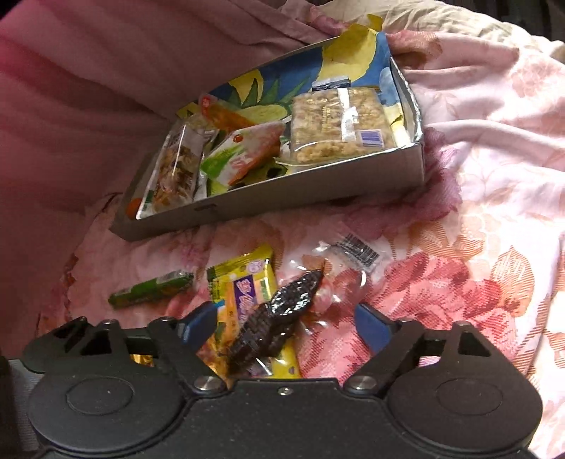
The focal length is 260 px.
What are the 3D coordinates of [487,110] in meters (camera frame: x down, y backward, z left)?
(-0.121, -0.164, -0.184)

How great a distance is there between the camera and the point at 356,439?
0.039m

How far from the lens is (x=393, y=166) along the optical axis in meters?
0.145

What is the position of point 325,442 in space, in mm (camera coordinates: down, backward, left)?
(38, -39, -8)

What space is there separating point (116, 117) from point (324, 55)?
0.401 meters

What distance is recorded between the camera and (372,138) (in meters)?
0.162

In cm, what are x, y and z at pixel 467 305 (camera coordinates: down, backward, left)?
(3.5, -11.9, -10.2)

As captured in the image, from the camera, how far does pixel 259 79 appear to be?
1.084 feet

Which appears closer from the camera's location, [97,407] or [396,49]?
[97,407]

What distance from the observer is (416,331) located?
81 millimetres

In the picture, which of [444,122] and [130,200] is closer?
[444,122]

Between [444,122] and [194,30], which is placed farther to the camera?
[194,30]

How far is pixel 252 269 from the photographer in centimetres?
18.9

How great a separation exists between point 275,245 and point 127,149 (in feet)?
1.421

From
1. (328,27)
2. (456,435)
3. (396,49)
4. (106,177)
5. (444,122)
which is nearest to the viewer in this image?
(456,435)

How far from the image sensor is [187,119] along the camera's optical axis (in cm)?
28.3

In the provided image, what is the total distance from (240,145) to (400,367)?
0.639 ft

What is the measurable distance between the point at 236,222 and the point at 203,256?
0.042m

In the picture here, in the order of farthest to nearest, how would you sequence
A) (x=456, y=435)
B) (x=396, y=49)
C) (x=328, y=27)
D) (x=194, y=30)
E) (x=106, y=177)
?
(x=106, y=177)
(x=194, y=30)
(x=328, y=27)
(x=396, y=49)
(x=456, y=435)

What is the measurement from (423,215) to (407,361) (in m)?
0.119

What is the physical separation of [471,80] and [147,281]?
1.228 ft

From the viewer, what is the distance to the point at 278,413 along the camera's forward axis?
4.8 centimetres

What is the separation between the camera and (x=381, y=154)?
0.457 ft
